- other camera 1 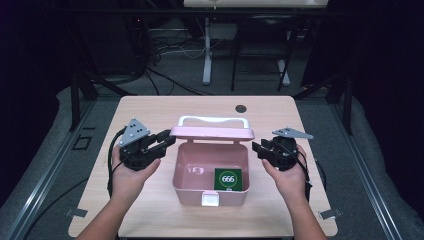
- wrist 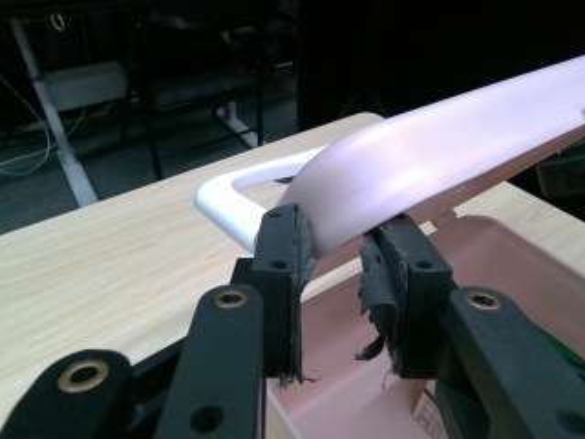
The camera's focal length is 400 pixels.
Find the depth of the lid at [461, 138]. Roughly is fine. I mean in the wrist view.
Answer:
approximately 4 inches
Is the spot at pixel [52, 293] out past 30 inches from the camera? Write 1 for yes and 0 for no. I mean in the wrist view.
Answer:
0
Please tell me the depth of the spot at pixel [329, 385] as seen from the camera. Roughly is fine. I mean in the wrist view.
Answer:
approximately 13 inches
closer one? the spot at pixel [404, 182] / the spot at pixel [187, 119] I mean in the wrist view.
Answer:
the spot at pixel [404, 182]
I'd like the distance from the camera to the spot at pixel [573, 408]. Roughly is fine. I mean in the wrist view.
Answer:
approximately 2 inches
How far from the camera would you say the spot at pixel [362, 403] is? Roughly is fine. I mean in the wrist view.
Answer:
approximately 12 inches
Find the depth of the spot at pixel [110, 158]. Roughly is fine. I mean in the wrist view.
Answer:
approximately 68 inches
